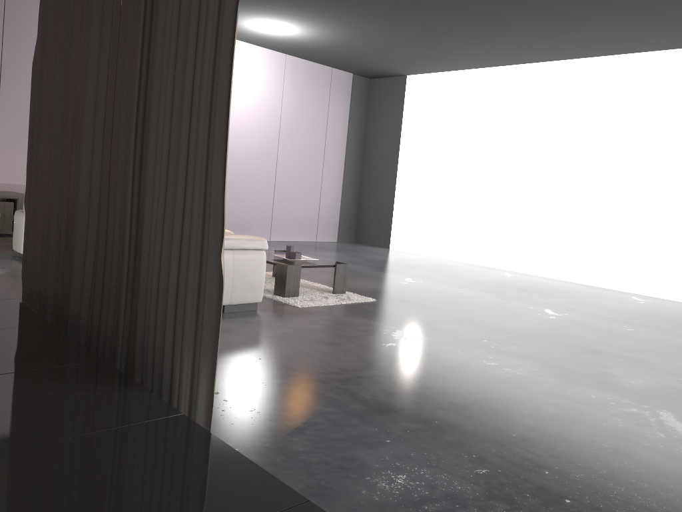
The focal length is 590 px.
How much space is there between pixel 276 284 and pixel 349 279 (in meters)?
1.53

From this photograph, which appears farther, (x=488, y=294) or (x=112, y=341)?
(x=488, y=294)

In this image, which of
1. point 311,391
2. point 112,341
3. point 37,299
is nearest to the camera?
point 112,341

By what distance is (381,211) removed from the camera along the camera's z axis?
413 inches

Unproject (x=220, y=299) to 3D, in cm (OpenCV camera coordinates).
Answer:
(-36, 21, 174)

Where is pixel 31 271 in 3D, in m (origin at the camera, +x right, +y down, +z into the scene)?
(-1.58, 0.23, 3.02)

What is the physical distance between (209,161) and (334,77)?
8683 mm

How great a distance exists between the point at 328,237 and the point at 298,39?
3.54 metres

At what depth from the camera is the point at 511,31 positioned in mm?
7029

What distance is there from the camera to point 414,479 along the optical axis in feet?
6.42

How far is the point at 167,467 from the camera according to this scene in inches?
50.1

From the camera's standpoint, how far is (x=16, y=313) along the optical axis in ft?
7.98

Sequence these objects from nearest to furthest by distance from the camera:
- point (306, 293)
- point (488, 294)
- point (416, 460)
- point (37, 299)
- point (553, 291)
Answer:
point (416, 460)
point (37, 299)
point (306, 293)
point (488, 294)
point (553, 291)

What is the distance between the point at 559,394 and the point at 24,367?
2448 millimetres

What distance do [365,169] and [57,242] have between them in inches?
328

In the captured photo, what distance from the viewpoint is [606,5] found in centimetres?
584

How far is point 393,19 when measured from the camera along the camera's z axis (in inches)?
276

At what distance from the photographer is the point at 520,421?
2.57 m

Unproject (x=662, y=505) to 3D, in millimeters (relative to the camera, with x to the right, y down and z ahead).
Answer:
(1058, 915, 1942)

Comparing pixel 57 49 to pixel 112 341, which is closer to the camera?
pixel 112 341

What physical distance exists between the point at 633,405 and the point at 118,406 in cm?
251

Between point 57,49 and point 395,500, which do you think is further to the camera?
point 57,49

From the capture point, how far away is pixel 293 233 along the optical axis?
989 cm
